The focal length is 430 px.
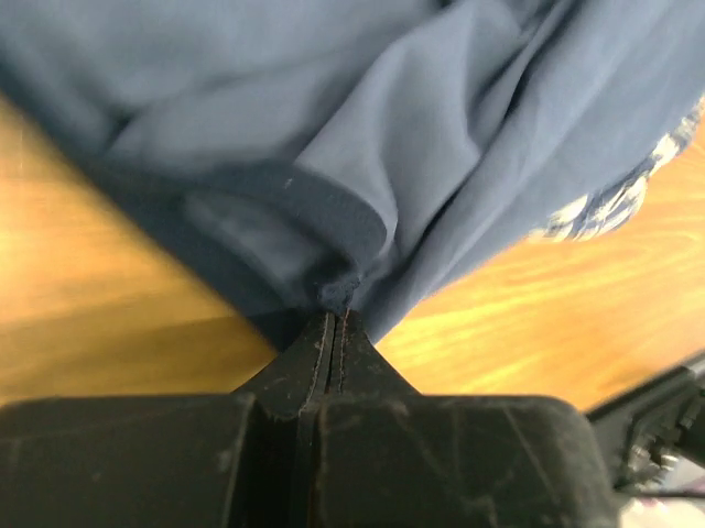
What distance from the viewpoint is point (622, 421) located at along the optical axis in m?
0.332

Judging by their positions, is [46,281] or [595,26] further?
[595,26]

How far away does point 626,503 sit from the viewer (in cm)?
40.7

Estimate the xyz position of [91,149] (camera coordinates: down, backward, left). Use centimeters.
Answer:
(-2.9, -10.3, 6.3)

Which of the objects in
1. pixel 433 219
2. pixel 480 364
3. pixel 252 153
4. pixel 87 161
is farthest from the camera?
pixel 480 364

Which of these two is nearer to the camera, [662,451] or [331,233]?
[331,233]

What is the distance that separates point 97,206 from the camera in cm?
10.7

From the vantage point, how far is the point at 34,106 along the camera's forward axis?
9.5cm

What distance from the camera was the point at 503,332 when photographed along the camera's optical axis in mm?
218

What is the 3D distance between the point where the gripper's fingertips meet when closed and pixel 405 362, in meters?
0.051

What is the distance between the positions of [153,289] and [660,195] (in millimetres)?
287

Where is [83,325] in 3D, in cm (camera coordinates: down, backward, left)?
(1.5, -11.4, 7.3)

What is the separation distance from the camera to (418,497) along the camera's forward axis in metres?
0.029

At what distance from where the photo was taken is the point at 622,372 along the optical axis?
12.34 inches

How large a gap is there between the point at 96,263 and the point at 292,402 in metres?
0.074

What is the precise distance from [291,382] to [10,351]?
0.078 meters

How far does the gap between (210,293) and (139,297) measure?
0.065ft

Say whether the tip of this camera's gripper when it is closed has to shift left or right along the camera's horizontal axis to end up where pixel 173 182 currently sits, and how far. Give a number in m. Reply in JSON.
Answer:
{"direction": "left", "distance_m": 0.042}

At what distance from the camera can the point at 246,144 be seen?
122 mm

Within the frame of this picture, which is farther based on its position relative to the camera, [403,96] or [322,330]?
[403,96]

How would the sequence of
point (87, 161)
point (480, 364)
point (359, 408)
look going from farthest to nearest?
1. point (480, 364)
2. point (87, 161)
3. point (359, 408)

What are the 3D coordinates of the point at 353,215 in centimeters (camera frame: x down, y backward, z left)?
(-1.8, -13.8, 0.1)

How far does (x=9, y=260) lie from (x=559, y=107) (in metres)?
0.186

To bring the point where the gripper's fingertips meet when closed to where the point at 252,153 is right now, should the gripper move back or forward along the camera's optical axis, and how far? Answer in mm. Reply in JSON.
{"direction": "back", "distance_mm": 26}

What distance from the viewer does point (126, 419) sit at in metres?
0.033

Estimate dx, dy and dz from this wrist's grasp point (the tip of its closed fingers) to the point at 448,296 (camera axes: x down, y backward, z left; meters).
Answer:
(-0.005, -0.038, -0.046)

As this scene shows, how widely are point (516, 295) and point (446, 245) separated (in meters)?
0.074
